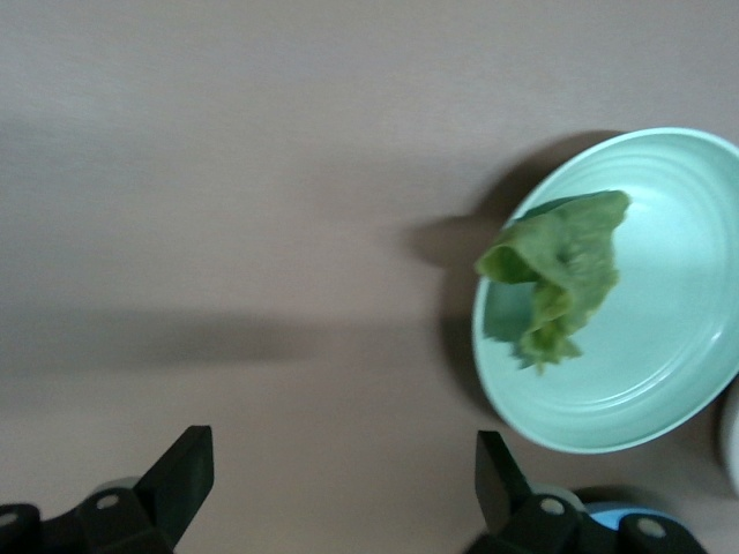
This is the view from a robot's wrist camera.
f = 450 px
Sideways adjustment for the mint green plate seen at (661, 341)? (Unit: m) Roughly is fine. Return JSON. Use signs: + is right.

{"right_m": 0.20}

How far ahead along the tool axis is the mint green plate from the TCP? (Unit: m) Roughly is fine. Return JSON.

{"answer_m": 0.12}

